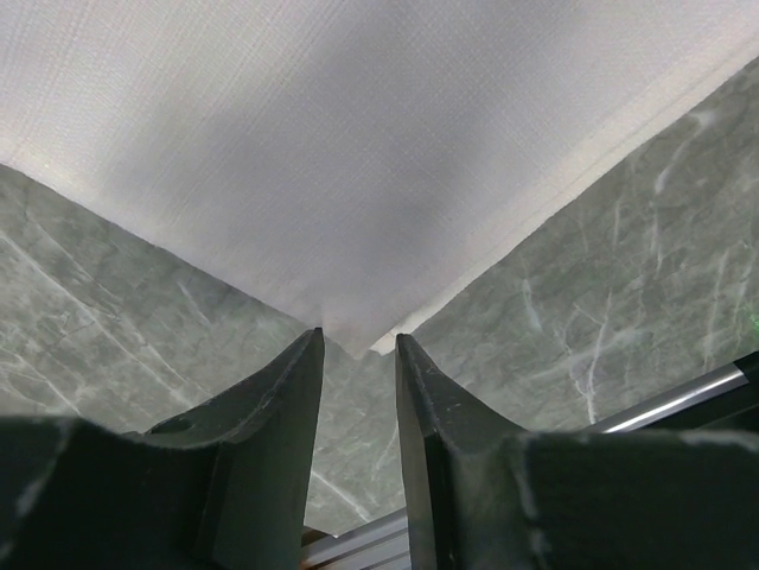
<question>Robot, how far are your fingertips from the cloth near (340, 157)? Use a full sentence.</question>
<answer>Measured from the fingertips, the cloth near (340, 157) is 59mm away.</answer>
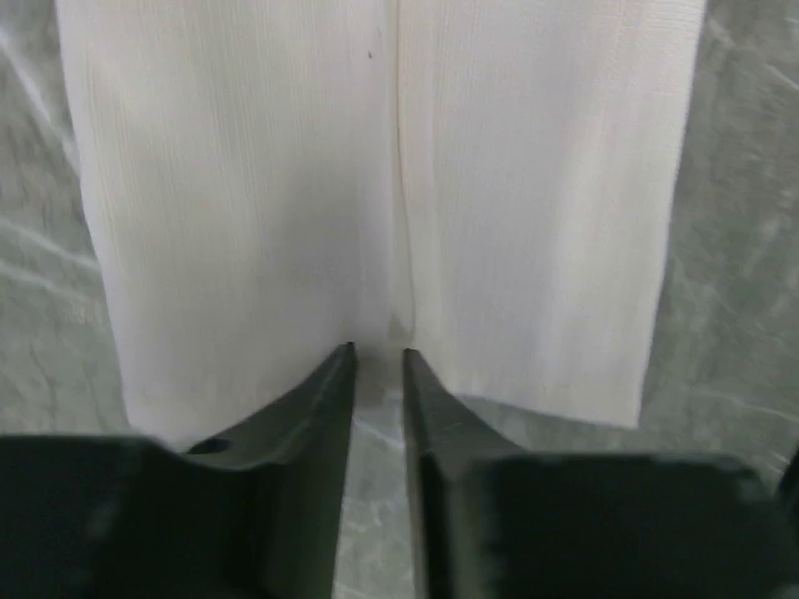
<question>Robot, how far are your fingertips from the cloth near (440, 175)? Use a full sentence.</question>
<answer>Measured from the fingertips, the cloth near (440, 175) is 59mm away.</answer>
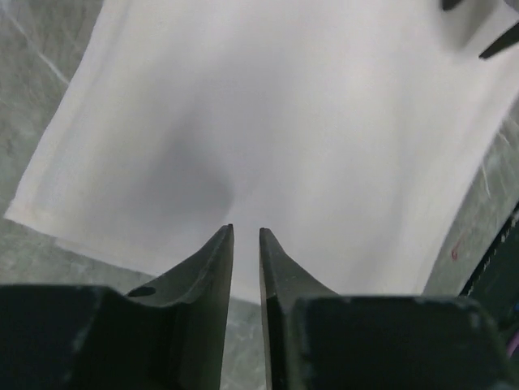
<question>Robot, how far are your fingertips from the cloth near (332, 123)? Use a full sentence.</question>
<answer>Measured from the fingertips, the cloth near (332, 123) is 96mm away.</answer>
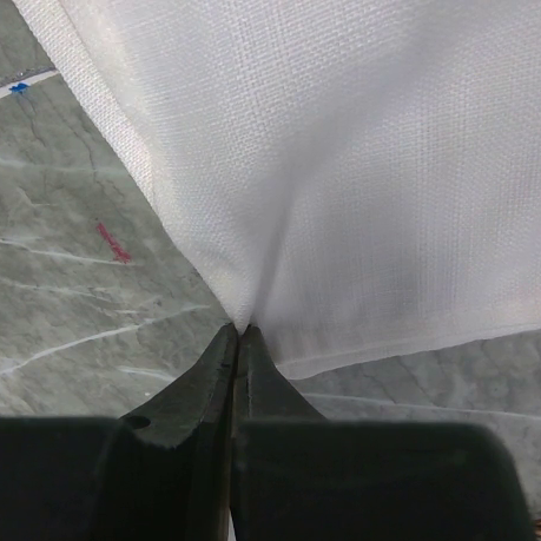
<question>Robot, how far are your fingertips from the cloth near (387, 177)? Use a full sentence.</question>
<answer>Measured from the fingertips, the cloth near (387, 177) is 67mm away.</answer>
